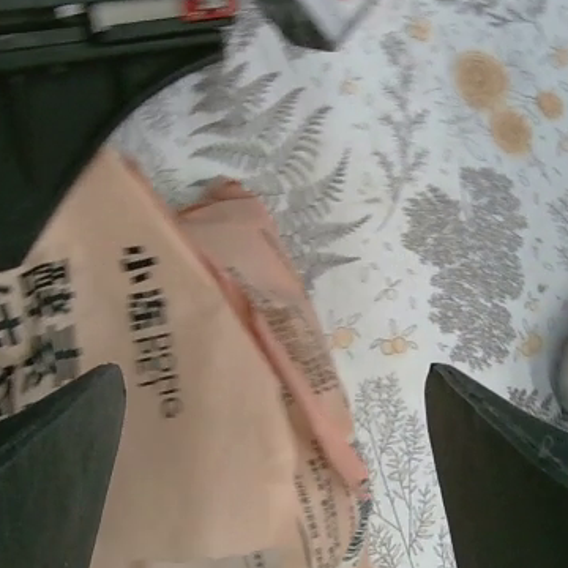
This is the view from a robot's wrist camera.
I'd like the distance from the camera to the bag seen at (232, 537). I need it in centimetres. Roughly is fine. Write numbers in words.
Twenty-two centimetres
left or right to line up w/ the bag seen at (232, 537)?
Left
